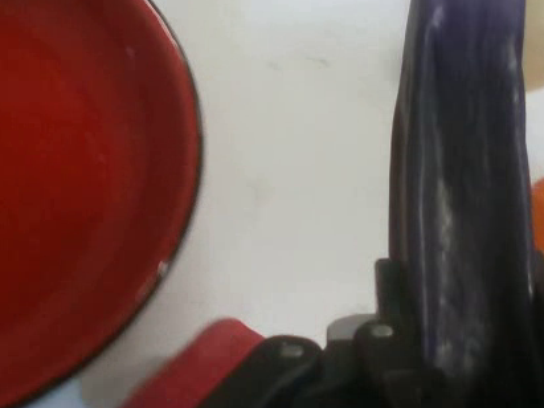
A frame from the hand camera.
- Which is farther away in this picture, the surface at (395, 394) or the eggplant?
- the eggplant
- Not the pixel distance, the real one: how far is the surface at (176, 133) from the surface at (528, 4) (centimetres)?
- 18 cm
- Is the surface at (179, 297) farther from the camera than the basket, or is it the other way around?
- basket not found
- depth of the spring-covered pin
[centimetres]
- spring-covered pin not visible
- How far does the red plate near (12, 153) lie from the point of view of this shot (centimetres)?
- 35 cm
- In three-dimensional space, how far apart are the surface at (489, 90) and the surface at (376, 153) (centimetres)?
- 24 cm
